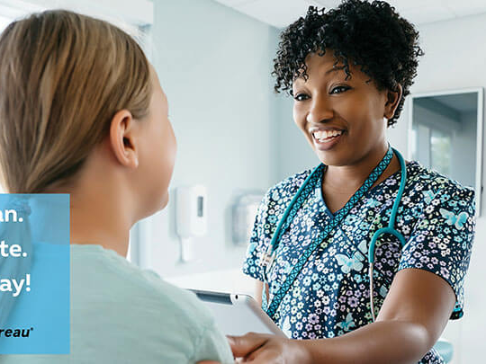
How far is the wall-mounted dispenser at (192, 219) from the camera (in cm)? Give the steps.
Endpoints: (190, 185), (190, 261)
Actual span: about 36.0 cm
Span in the image = 261 - 185 = 76 px
Focal length: about 510 px
Distance = focal length * actual span / span in the image = 510 * 36.0 / 76 = 241.6 cm
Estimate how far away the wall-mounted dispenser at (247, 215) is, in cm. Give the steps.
Endpoints: (255, 191), (236, 246)
Actual span: about 31.7 cm
Span in the image = sqrt((255 - 236)^2 + (246 - 191)^2) = 58 px
Distance = focal length * actual span / span in the image = 510 * 31.7 / 58 = 278.7 cm
